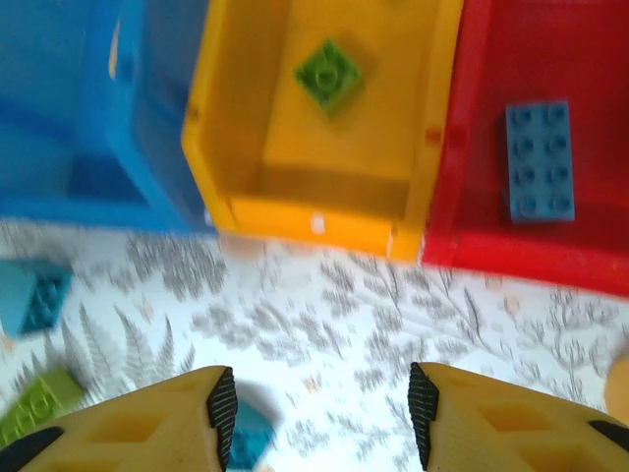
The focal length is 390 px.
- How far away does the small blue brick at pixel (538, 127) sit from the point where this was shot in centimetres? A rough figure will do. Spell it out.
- Twenty centimetres.
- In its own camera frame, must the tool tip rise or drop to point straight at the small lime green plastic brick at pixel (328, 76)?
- Up.
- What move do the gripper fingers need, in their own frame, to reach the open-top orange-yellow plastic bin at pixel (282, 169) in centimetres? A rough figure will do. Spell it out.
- Left: two centimetres, up: zero centimetres, forward: eighteen centimetres.
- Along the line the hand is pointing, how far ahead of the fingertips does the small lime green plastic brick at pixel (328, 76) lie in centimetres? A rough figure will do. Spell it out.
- Eighteen centimetres.
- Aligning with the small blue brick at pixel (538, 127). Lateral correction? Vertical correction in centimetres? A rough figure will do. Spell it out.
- Right: twelve centimetres, up: four centimetres.
